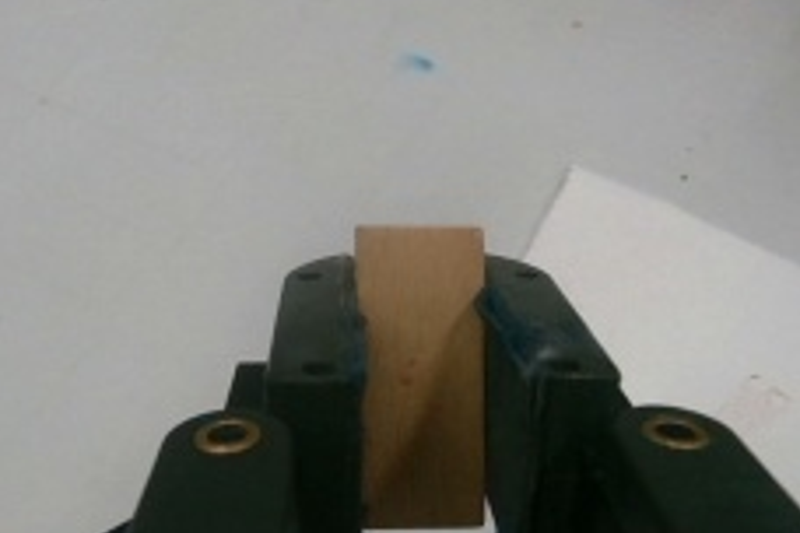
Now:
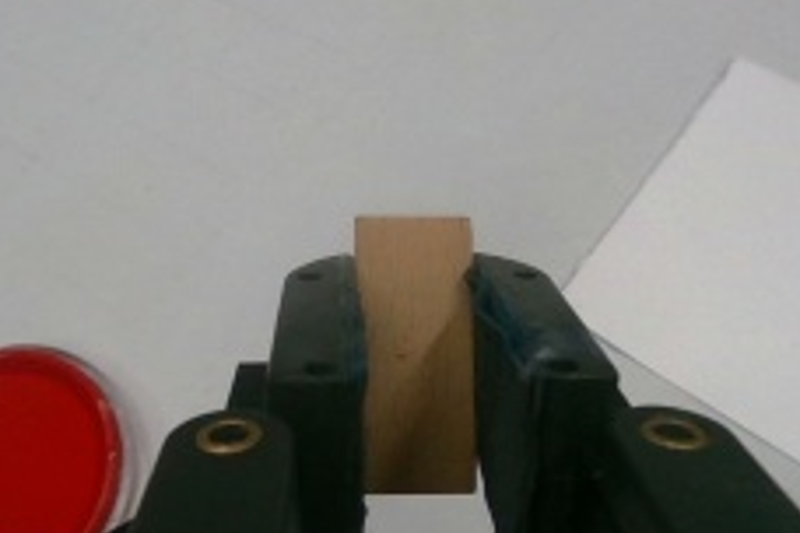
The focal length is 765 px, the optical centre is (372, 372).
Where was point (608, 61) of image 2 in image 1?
[463, 168]
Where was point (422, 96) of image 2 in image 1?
[282, 209]
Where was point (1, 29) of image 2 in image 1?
out of view
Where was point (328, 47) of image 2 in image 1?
[183, 160]
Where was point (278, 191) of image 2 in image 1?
[138, 316]
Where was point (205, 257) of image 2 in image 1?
[63, 393]
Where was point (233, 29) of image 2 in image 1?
[83, 144]
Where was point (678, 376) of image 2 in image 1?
hidden
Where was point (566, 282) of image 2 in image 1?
hidden
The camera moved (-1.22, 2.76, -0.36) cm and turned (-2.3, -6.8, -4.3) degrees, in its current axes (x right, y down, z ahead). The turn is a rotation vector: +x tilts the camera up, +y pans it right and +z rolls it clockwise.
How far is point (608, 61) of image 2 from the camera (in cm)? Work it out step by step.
Same point in image 1: (463, 168)
Lens distortion: small
Corrected for the turn = (463, 168) rotated by (2.3, 6.8, 4.3) degrees = (575, 141)
Parallax in y = 141 - 61 = 80 px
Pixels from centre = 141 - 372 = -231 px
Depth = (focal length · move down - pixels from centre · move ahead) / parallax = (765 · 2.76 - (-231) · (-0.36)) / 80 = (2111.4 - 83.16) / 80 = 2028.24 / 80 = 25.4 cm
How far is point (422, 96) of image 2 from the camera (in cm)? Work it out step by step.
Same point in image 1: (282, 209)
Lens distortion: small
Corrected for the turn = (282, 209) rotated by (2.3, 6.8, 4.3) degrees = (386, 175)
Parallax in y = 175 - 96 = 79 px
Pixels from centre = 175 - 372 = -197 px
Depth = (focal length · move down - pixels from centre · move ahead) / parallax = (765 · 2.76 - (-197) · (-0.36)) / 79 = (2111.4 - 70.92) / 79 = 2040.48 / 79 = 25.8 cm
